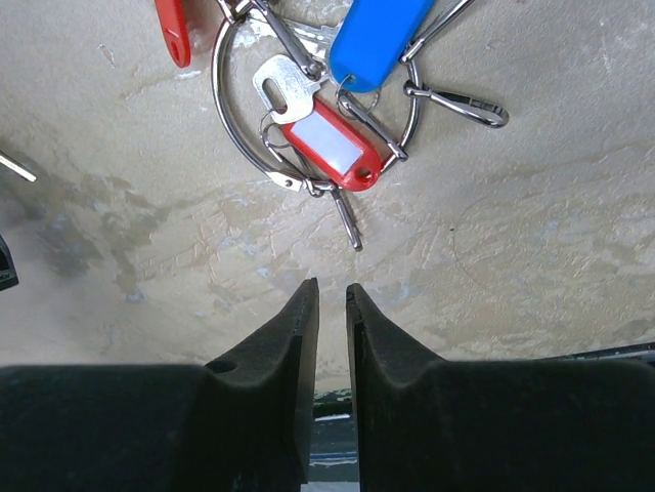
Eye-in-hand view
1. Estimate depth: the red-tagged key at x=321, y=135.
Around 16.6 centimetres.
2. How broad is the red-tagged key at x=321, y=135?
Around 2.2 centimetres.
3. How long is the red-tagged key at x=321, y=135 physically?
Around 4.0 centimetres.
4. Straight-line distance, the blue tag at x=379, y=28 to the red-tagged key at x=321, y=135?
Around 4.8 centimetres.
